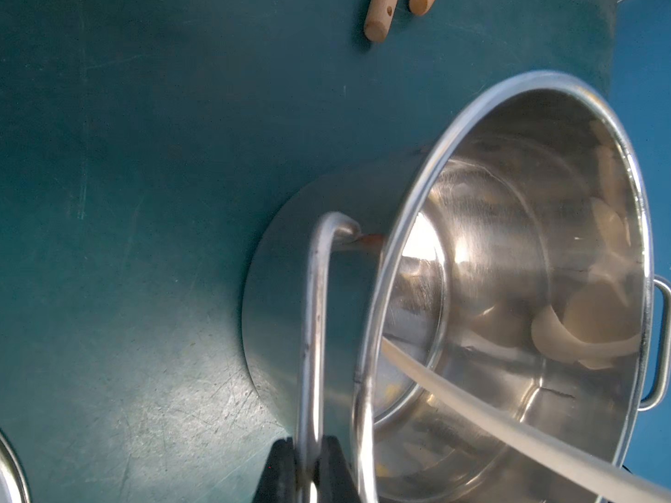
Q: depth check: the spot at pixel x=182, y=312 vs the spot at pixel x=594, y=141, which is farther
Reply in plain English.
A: It would be the spot at pixel x=182, y=312.
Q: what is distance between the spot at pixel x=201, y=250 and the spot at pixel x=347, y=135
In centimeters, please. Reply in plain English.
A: Just about 16.0cm.
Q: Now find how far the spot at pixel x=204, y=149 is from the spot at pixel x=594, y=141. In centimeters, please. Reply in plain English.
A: About 23.6cm apart.
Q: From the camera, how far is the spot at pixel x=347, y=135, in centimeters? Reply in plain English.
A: 28.6cm from the camera.
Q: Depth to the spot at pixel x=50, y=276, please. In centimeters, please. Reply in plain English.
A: The spot at pixel x=50, y=276 sits about 17.7cm away.
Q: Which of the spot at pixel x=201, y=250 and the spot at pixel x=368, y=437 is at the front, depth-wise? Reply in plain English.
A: the spot at pixel x=368, y=437
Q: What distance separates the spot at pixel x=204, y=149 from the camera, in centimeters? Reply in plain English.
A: Approximately 22.0cm.
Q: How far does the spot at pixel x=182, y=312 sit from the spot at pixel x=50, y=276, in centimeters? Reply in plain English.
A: Close to 8.1cm.
